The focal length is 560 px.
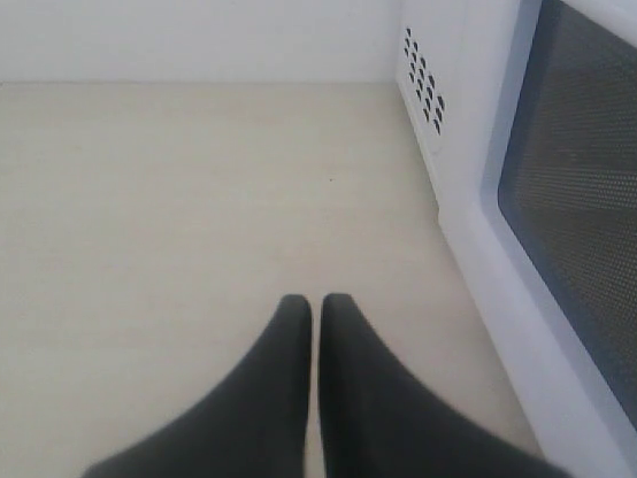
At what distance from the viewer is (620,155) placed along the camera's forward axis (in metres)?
0.223

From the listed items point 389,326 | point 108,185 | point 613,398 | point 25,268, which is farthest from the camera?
point 108,185

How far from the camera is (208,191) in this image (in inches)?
19.21

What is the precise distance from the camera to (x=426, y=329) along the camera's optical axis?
1.184 ft

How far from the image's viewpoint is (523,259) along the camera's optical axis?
304 millimetres

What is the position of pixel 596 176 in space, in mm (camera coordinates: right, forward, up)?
(117, 240, 27)

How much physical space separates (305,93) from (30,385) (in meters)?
0.438

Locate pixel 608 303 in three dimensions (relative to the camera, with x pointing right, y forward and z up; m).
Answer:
(0.119, 0.235, -0.026)

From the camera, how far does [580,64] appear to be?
0.244m

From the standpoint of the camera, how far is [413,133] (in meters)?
0.572

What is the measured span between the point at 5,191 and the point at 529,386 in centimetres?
43.8

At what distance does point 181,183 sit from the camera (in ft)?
1.634

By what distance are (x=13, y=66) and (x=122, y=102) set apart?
0.481ft

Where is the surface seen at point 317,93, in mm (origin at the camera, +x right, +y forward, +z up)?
(-1, 654, 170)

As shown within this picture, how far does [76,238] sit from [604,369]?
0.365 meters

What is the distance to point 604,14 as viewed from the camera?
0.207 metres

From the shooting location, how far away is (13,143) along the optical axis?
555 mm

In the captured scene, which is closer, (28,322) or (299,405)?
(299,405)

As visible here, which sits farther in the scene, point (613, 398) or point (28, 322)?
point (28, 322)

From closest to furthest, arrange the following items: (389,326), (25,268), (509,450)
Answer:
1. (509,450)
2. (389,326)
3. (25,268)

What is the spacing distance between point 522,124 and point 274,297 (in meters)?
0.190

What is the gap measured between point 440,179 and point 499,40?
0.473 ft

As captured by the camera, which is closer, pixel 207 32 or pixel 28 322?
pixel 28 322
